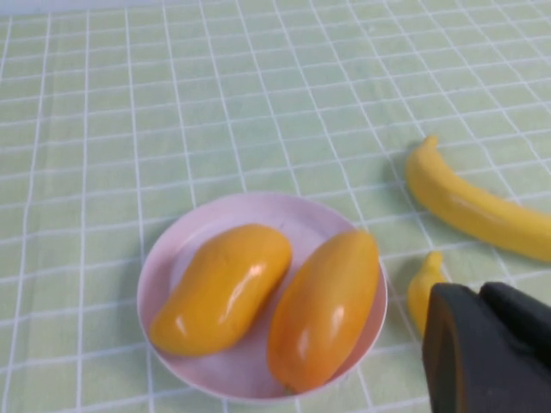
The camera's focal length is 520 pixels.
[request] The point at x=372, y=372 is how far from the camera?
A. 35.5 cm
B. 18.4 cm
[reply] A
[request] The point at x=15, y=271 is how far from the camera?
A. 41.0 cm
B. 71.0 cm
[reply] A
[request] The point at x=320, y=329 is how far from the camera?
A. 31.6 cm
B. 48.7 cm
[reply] A
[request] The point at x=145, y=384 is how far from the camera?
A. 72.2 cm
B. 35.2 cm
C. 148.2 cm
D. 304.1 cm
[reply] B
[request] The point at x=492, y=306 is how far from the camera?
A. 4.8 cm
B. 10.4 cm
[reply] B
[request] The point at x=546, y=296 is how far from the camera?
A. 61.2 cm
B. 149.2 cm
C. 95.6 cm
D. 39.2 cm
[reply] D
